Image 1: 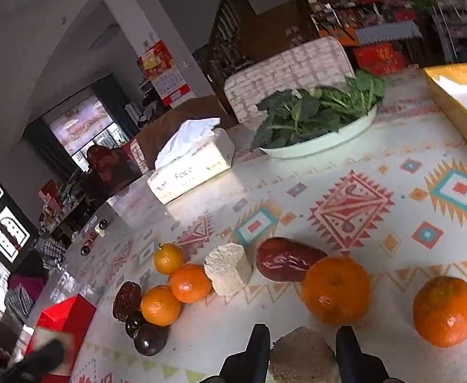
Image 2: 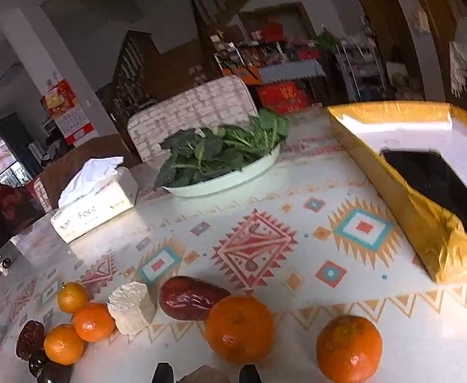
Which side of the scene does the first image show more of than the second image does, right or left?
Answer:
left
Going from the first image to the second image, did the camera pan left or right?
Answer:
right
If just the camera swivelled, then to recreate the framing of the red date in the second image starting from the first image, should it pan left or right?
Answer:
right
